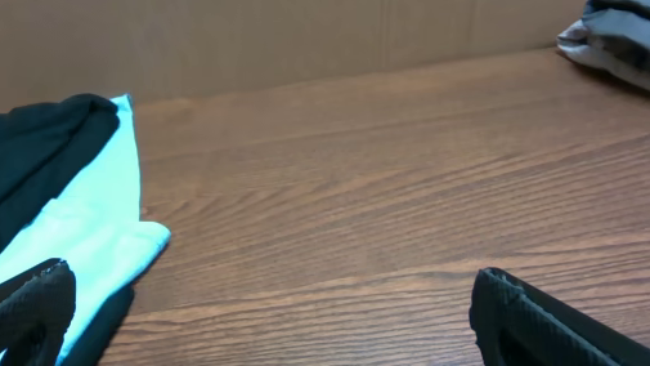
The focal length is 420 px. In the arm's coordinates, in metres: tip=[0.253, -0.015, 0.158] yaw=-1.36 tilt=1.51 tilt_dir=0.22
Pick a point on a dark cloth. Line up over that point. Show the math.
Dark cloth: pixel (92, 342)
Where the gripper would land: below the image
Error right in the image ≈ -0.133 m
Error up in the image ≈ 0.102 m
Image right, in the arm's axes = (cos(yaw), sin(yaw)) = (cos(-1.36), sin(-1.36)) = (0.209, -0.978)
Image up, in the arm's axes = (-sin(yaw), cos(yaw)) = (0.978, 0.209)
Move = error right × image right + error up × image up = -0.133 × (0.209, -0.978) + 0.102 × (0.978, 0.209) = (0.072, 0.151) m
Goal = tip + move = (0.253, -0.015) + (0.072, 0.151) = (0.325, 0.136) m
Distance to move = √(0.072² + 0.151²) = 0.167 m
Lined up before the move (within 0.02 m)? 0.167 ≥ 0.02, so no
